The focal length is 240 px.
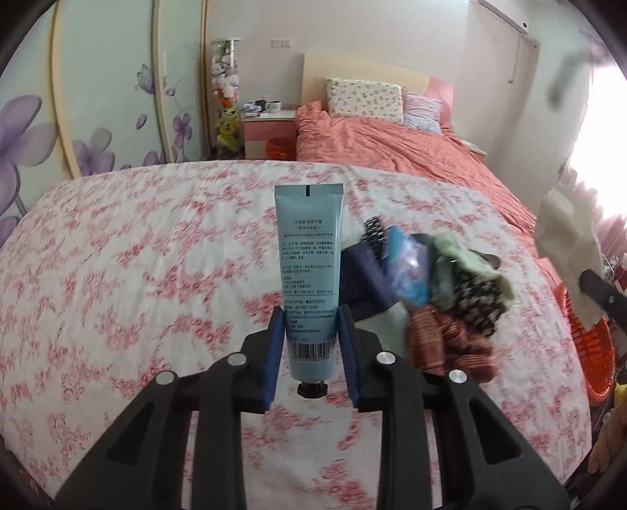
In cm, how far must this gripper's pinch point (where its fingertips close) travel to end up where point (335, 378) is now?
6.8

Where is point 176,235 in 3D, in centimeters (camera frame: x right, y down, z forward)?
(-16.1, -2.5, 25.6)

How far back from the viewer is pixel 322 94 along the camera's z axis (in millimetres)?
1702

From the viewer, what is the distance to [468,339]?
0.160 meters

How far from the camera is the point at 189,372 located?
152mm

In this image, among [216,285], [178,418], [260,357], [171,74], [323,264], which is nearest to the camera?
[178,418]

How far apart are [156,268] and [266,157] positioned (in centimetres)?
179.3

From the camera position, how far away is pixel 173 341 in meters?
0.168

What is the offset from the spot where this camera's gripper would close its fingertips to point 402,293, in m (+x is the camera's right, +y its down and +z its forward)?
(0.075, -0.004, 0.059)

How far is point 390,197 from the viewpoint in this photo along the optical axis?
1.159ft

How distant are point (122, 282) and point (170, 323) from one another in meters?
0.089

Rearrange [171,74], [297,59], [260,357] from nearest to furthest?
[260,357] < [171,74] < [297,59]

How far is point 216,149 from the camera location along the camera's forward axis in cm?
195.9

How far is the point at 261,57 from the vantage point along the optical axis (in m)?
1.488

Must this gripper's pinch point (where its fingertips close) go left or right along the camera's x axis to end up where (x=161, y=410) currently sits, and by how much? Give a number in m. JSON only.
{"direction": "left", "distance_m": 0.044}

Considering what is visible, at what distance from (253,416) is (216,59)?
2.167m

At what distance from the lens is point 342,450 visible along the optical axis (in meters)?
0.125

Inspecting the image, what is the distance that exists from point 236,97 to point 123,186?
5.848ft

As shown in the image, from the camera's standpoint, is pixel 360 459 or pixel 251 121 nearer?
pixel 360 459

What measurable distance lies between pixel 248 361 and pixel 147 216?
0.994ft

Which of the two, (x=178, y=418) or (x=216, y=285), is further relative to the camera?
(x=216, y=285)

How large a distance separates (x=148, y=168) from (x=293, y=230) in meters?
0.469

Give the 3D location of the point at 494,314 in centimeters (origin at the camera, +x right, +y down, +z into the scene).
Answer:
(16.7, 5.3, 16.9)

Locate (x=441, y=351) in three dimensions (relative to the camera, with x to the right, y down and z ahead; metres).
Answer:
(0.095, 0.069, 0.148)

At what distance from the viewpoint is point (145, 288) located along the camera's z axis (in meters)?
0.199

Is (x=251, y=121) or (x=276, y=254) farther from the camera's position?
(x=251, y=121)

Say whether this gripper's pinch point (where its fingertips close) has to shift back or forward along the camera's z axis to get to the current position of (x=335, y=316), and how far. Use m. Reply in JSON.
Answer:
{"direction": "back", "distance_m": 0.019}
